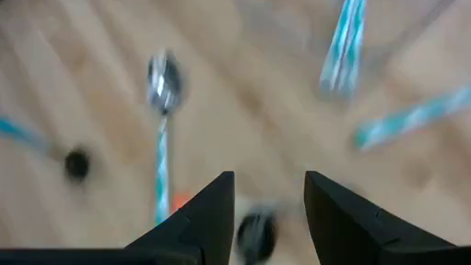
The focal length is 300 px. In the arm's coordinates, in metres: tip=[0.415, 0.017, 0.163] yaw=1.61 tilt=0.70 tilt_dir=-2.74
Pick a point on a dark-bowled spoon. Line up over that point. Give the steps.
Dark-bowled spoon: at (254, 239)
Going straight down, the gripper lands at: (314, 207)
Offset right in the image ≈ -0.051 m
Offset up in the image ≈ -0.027 m
Image right, in the arm's axes = (cos(yaw), sin(yaw)) = (cos(1.61), sin(1.61)) = (-0.039, 0.999)
Image up, in the arm's axes = (-sin(yaw), cos(yaw)) = (-0.999, -0.039)
Move = offset right × image right + offset up × image up = -0.051 × (-0.039, 0.999) + (-0.027) × (-0.999, -0.039) = (0.029, -0.050) m
Target = tip + move = (0.415, 0.017) + (0.029, -0.050) = (0.444, -0.033) m
Length of the move = √(0.029² + (-0.050)²) = 0.058 m
Lined up before moving (within 0.02 m)? 0.058 ≥ 0.02, so no
